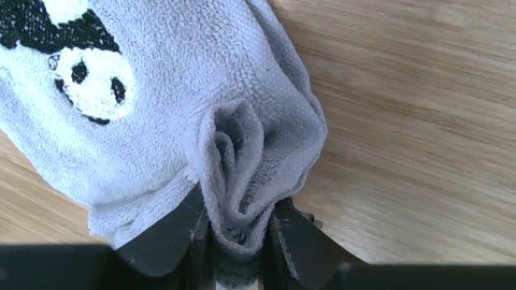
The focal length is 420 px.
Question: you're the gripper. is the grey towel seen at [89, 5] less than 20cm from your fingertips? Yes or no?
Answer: yes

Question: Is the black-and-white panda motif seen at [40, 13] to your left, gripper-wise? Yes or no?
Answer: yes

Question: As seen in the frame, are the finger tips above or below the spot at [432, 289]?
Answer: The finger tips appear above the spot at [432, 289] in the frame.

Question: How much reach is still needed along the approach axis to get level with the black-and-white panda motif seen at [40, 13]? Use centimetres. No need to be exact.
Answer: 5cm along the approach axis.

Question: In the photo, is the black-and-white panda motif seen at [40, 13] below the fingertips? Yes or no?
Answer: No.

